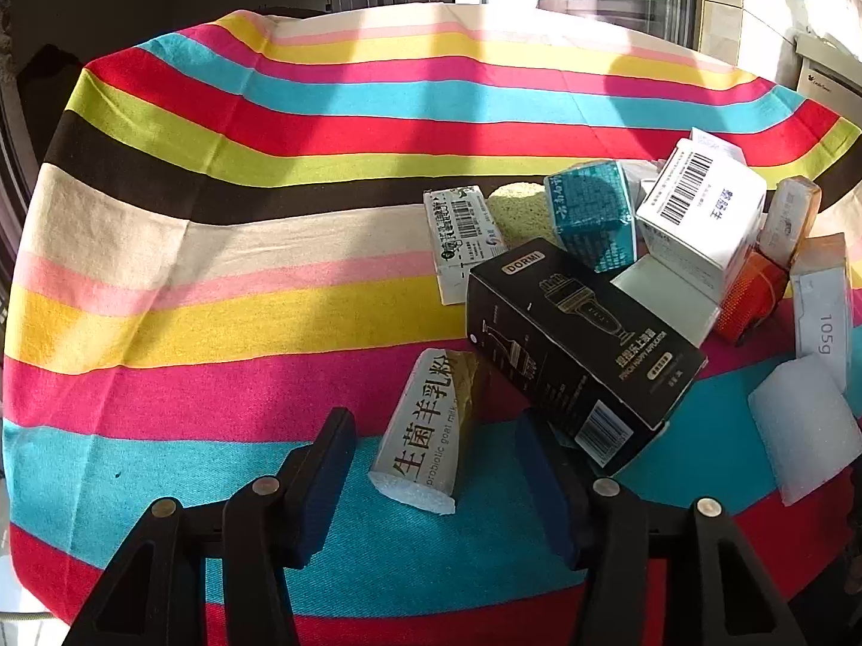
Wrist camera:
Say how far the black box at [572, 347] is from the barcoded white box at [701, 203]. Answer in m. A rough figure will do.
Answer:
About 0.07 m, straight-line.
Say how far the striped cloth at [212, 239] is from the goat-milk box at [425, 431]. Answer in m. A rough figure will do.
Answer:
About 0.21 m, straight-line.
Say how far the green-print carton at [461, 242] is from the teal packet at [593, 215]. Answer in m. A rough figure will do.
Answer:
About 0.07 m, straight-line.
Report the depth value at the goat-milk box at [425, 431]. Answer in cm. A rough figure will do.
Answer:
Depth: 11 cm.
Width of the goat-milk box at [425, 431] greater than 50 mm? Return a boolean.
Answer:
False
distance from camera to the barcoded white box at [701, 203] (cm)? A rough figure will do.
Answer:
Close to 10 cm.
